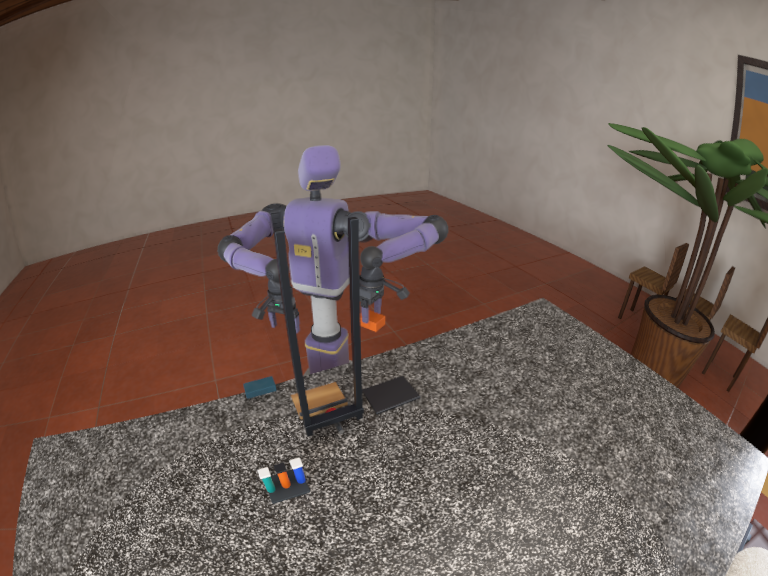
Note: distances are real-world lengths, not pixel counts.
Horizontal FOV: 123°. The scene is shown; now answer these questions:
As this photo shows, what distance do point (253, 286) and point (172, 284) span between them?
1.058 meters

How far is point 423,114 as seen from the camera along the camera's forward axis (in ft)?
22.105

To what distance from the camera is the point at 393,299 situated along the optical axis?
3.475 meters

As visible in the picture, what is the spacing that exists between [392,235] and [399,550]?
852 mm

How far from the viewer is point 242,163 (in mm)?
5592

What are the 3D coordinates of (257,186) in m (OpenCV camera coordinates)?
(-2.237, -1.795, 5.905)

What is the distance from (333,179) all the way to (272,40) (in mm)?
5637

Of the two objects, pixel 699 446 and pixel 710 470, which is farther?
pixel 699 446

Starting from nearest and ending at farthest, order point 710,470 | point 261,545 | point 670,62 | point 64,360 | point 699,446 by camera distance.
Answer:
point 261,545
point 710,470
point 699,446
point 64,360
point 670,62

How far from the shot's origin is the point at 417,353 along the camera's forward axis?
1.259 meters

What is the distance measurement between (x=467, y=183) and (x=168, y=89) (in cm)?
553.7

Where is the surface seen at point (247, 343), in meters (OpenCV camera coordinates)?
(-1.129, 0.459, 2.798)

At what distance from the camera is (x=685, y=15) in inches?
82.65

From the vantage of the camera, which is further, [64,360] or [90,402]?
[64,360]

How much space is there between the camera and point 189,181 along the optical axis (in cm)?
527.3

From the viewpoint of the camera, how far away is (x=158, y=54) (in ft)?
13.252

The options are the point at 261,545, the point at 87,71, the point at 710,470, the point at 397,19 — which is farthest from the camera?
the point at 397,19

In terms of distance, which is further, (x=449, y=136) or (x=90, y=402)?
(x=449, y=136)

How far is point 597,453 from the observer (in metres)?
0.832

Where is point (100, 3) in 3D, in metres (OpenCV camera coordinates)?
(-4.465, -4.481, 3.066)

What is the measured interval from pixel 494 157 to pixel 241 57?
4.586 m

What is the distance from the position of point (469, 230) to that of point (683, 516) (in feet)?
16.364

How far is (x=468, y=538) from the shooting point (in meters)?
0.657
